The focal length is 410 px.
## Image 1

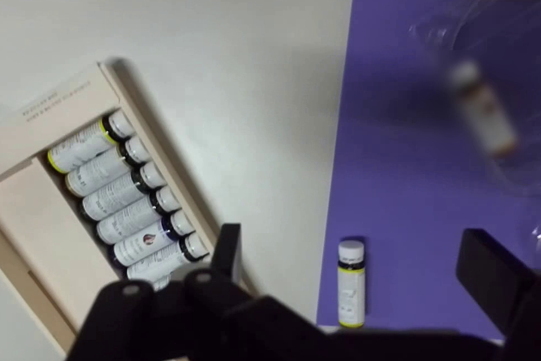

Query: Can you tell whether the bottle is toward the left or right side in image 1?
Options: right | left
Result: left
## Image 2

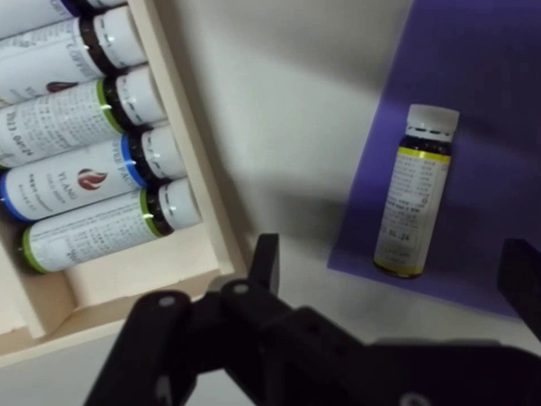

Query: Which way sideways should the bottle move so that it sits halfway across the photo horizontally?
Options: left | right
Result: left
